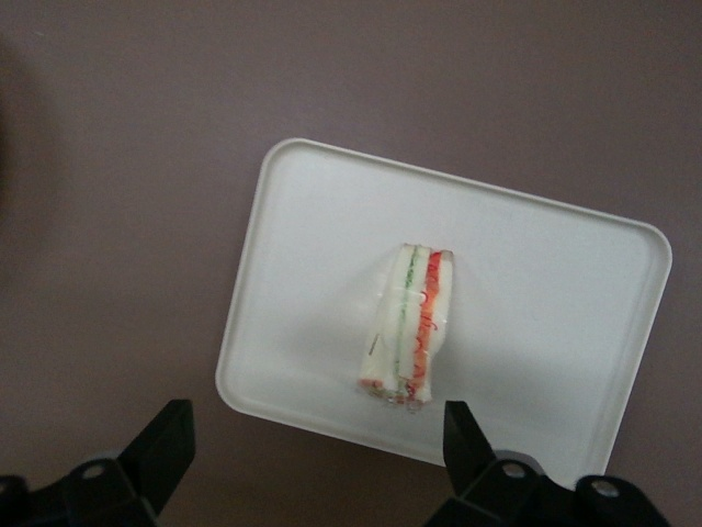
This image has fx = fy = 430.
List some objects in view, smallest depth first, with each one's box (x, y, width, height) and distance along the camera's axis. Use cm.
- wrapped sandwich: [359, 245, 94, 162]; 34.2 cm
- white plastic tray: [216, 139, 455, 346]; 38.9 cm

